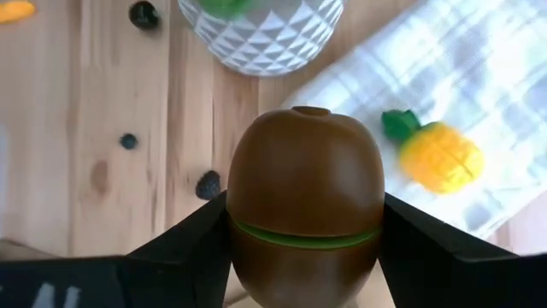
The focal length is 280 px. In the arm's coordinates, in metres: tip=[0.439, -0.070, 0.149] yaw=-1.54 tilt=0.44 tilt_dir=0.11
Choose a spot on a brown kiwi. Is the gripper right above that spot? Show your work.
Brown kiwi: at (304, 201)
Where the gripper would land: (306, 201)
Error right in the image ≈ -0.003 m
Error up in the image ≈ 0.003 m
Image right, in the arm's axes = (cos(yaw), sin(yaw)) = (cos(-1.54), sin(-1.54)) = (0.031, -1.000)
Image up, in the arm's axes = (-sin(yaw), cos(yaw)) = (1.000, 0.031)
Move = error right × image right + error up × image up = -0.003 × (0.031, -1.000) + 0.003 × (1.000, 0.031) = (0.003, 0.003) m
New position = tip + move = (0.439, -0.070) + (0.003, 0.003) = (0.442, -0.067) m
Length of the move = √(0.003² + 0.003²) = 0.004 m
Lined up (within 0.02 m)? 0.004 < 0.02, so yes
